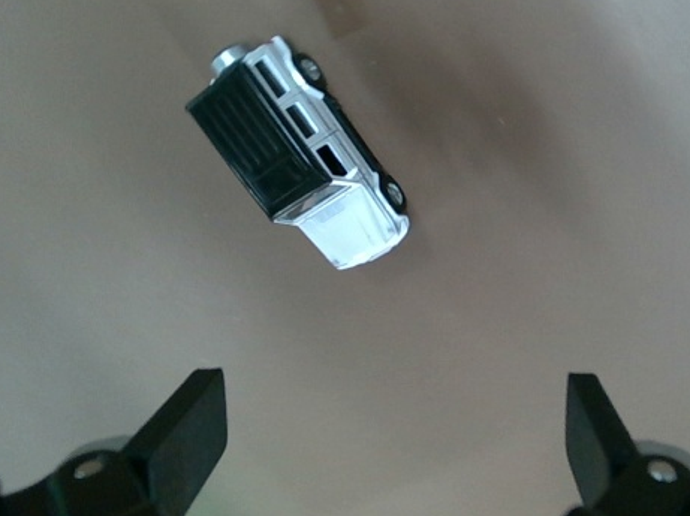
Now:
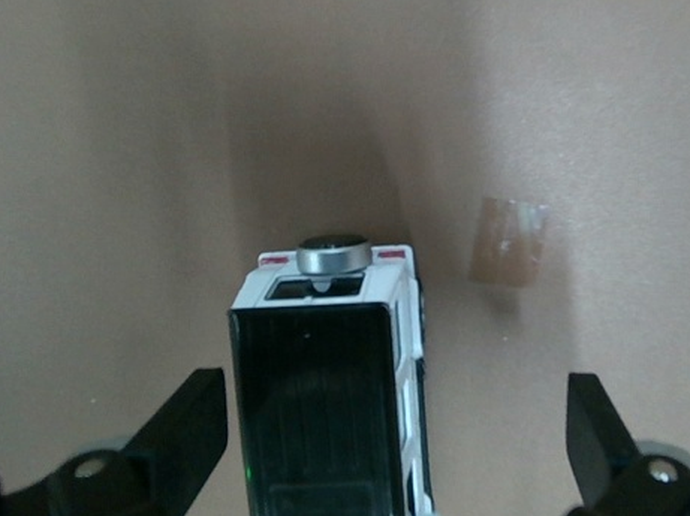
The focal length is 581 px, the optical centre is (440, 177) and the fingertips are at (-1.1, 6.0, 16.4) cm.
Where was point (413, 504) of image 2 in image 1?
[340, 167]
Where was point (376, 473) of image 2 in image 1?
[290, 150]
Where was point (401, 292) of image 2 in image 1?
[270, 55]
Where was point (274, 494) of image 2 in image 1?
[254, 183]
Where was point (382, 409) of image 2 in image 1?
[274, 115]
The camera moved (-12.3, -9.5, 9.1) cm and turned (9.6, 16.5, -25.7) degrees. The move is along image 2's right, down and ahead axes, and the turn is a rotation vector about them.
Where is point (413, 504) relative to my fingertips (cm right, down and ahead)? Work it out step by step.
Match in image 1: (340, 167)
Lens distortion: small
With the camera's turn undone = (340, 167) rotated by (-9.6, -16.5, 25.7) degrees = (152, 179)
Disparity in y = 179 - 504 = -325 px
Pixels from centre = 179 - 177 = 2 px
Depth = (focal length * move down - pixels from centre * move ahead) / disparity = (581 * (-9.5) - 2 * 9.1) / (-325) = (-5519.5 - 18.2) / (-325) = -5537.7 / (-325) = 17.0 cm
Right of the camera = (x - centre x) * depth / focal length = (413 - 440) * 17.0 / 581 = -0.8 cm
Down from the camera = (y - centre y) * depth / focal length = (504 - 177) * 17.0 / 581 = 9.6 cm
Offset = (right, down, depth) - fingertips = (-0.8, 9.6, 17.0) - (-1.1, 6.0, 16.4) = (0.3, 3.6, 0.6) cm
Is that point where the fingertips would close? no
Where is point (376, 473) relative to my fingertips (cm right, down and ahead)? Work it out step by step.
Match in image 1: (290, 150)
Lens distortion: small
With the camera's turn undone = (290, 150) rotated by (-9.6, -16.5, 25.7) degrees = (107, 137)
Disparity in y = 137 - 473 = -336 px
Pixels from centre = 137 - 177 = -40 px
Depth = (focal length * move down - pixels from centre * move ahead) / disparity = (581 * (-9.5) - (-40) * 9.1) / (-336) = (-5519.5 - (-364)) / (-336) = -5155.5 / (-336) = 15.3 cm
Right of the camera = (x - centre x) * depth / focal length = (376 - 440) * 15.3 / 581 = -1.7 cm
Down from the camera = (y - centre y) * depth / focal length = (473 - 177) * 15.3 / 581 = 7.8 cm
Offset = (right, down, depth) - fingertips = (-1.7, 7.8, 15.3) - (-1.1, 6.0, 16.4) = (-0.6, 1.8, -1.1) cm
Is that point where the fingertips would close? no
